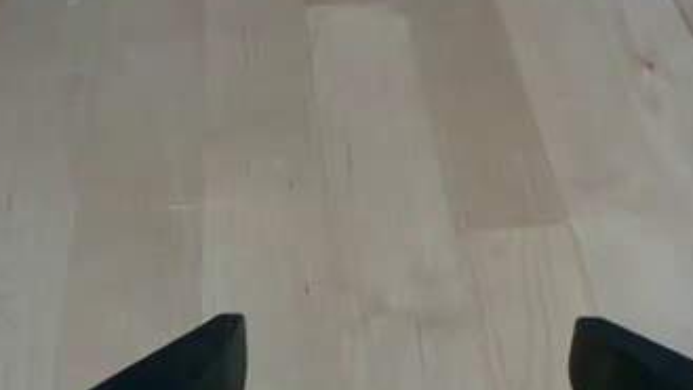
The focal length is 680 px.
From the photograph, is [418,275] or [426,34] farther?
[426,34]

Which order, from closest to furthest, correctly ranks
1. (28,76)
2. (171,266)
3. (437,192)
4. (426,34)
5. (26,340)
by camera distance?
(26,340)
(171,266)
(437,192)
(28,76)
(426,34)

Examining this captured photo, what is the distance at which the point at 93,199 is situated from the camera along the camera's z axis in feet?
0.861

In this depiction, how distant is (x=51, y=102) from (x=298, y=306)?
141 millimetres

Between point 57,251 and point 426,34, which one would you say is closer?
point 57,251

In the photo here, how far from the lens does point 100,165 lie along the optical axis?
0.271 meters

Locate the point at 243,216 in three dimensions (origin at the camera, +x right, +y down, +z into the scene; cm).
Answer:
(-4.0, 0.8, 26.3)

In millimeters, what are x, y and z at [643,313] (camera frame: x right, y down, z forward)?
(110, 44, 251)

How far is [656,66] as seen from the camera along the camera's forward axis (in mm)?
330

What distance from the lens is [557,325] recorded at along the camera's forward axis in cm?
24.5

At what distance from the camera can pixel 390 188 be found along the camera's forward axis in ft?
0.904

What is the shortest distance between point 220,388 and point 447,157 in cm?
21.1

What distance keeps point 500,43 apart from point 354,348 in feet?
0.568

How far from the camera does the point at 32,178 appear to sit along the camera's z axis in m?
0.266

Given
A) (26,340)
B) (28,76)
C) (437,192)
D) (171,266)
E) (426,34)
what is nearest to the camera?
(26,340)

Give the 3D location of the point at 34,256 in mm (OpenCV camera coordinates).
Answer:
(-114, 22, 246)

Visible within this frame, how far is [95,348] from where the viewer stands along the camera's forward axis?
0.745 feet

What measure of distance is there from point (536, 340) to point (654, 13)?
0.204m

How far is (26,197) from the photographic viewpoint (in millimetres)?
260

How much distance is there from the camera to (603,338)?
9.6cm

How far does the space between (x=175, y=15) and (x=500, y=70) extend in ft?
0.507

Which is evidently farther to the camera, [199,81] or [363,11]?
[363,11]

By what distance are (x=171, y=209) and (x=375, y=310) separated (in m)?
0.088
